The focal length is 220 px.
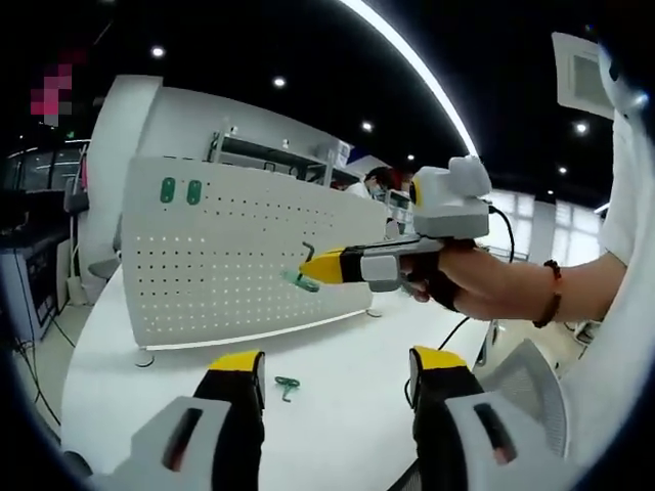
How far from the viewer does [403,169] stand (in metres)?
5.03

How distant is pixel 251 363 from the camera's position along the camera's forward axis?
0.09 metres

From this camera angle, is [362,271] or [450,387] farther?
[362,271]

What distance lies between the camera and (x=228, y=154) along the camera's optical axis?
237.1 cm

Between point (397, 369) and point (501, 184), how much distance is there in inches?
247.04

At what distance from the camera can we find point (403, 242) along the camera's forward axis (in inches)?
8.32

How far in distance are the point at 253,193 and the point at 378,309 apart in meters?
0.59

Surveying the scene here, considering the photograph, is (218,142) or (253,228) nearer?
(253,228)

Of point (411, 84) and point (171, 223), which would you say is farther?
point (411, 84)

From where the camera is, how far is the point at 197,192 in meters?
0.32

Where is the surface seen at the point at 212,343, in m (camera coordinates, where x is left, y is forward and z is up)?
(0.269, 0.395, -0.207)

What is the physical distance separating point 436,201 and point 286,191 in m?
0.35

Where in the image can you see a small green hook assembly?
(303, 280)

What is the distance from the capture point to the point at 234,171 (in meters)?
0.36

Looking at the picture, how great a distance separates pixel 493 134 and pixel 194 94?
4571 mm

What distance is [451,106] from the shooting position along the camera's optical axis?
70.24 inches

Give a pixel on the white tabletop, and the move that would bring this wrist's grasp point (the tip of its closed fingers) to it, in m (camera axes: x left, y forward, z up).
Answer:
[338, 368], offset (-0.013, 0.279, -0.196)

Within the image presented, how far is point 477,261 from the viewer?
0.15 meters

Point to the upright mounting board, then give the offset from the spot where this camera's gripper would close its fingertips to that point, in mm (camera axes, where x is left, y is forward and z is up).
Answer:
[246,251], offset (174, 290, 49)

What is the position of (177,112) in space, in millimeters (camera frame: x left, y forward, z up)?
(1941, 1746, 1727)
